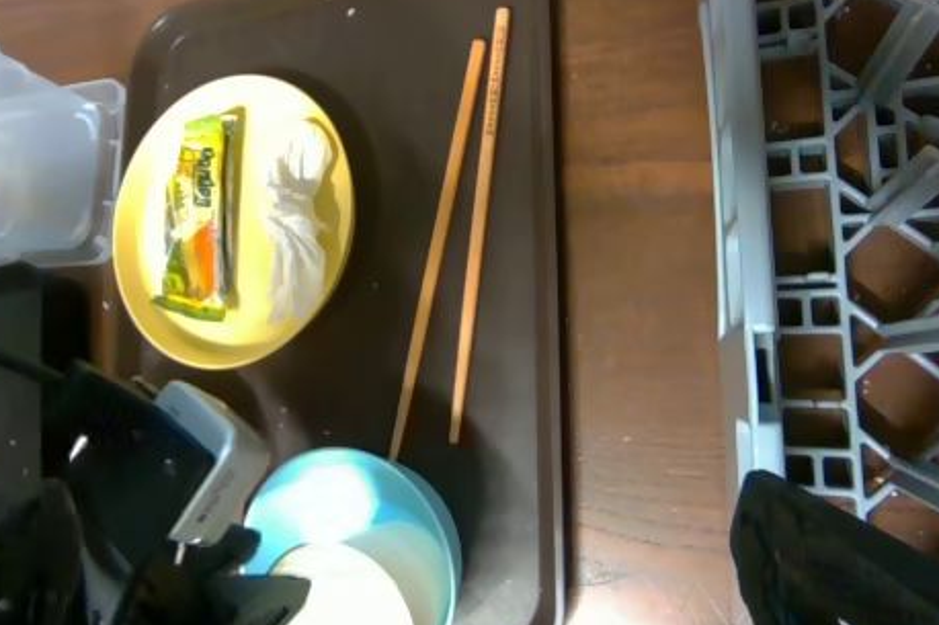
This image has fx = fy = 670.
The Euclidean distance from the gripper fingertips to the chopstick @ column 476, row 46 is 32.3 centimetres.
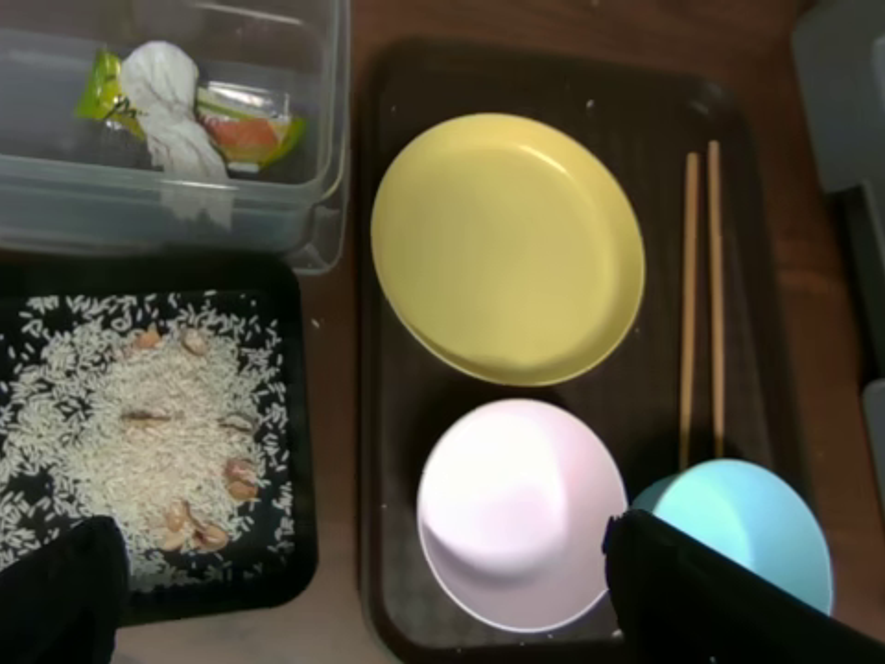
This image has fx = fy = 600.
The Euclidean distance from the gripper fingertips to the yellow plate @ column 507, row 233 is 33.6 centimetres.
